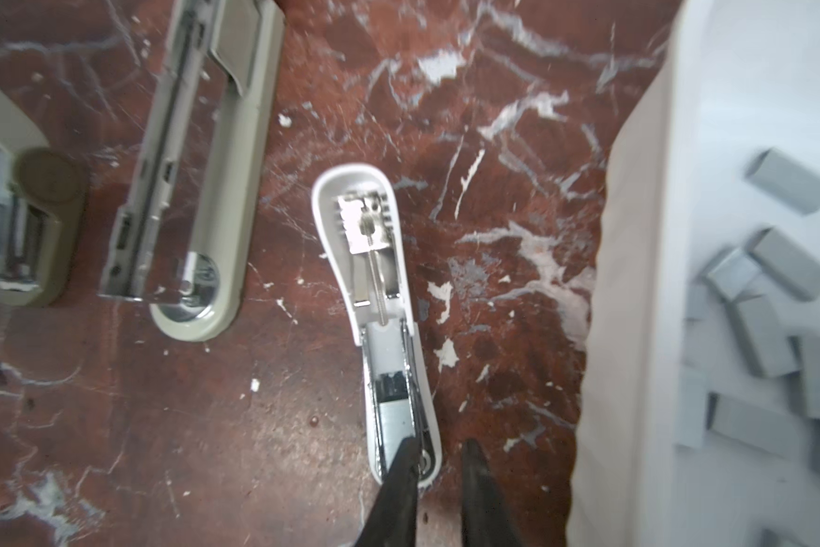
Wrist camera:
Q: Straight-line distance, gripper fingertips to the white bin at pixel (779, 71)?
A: approximately 17.3 cm
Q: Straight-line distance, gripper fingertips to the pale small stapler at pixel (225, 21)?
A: approximately 17.3 cm
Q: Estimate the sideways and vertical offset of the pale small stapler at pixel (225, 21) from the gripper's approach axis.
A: 8.4 cm to the left and 11.5 cm up
